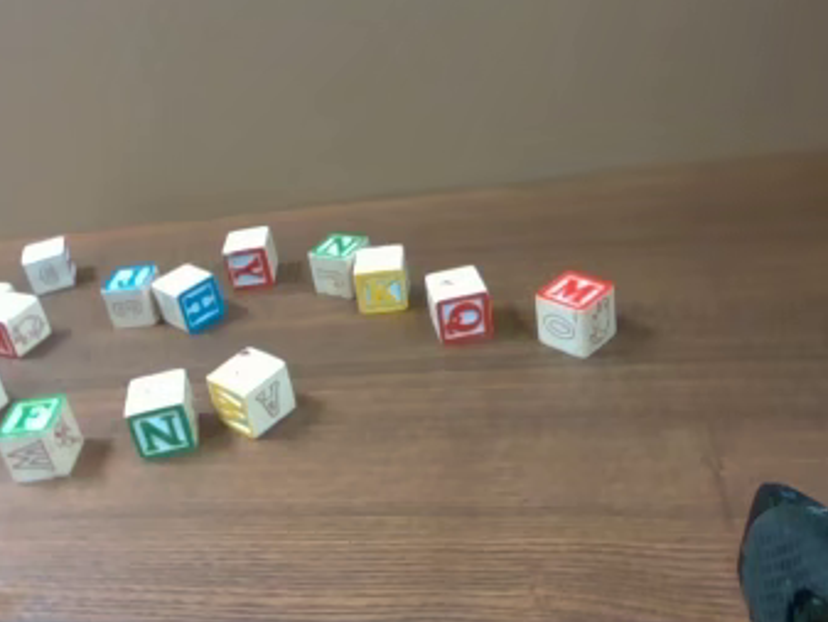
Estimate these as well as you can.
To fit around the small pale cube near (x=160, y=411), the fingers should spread 1.3 inches.
